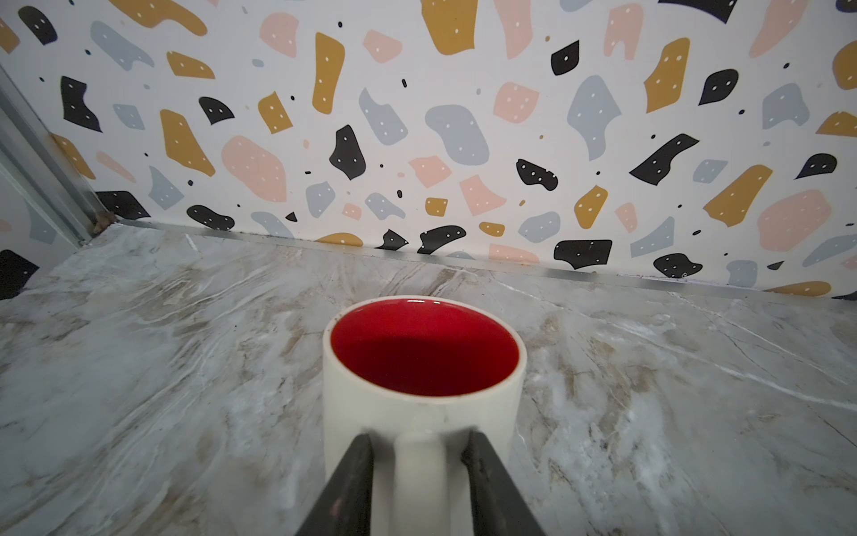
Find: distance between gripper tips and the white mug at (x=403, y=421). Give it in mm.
around 18 mm
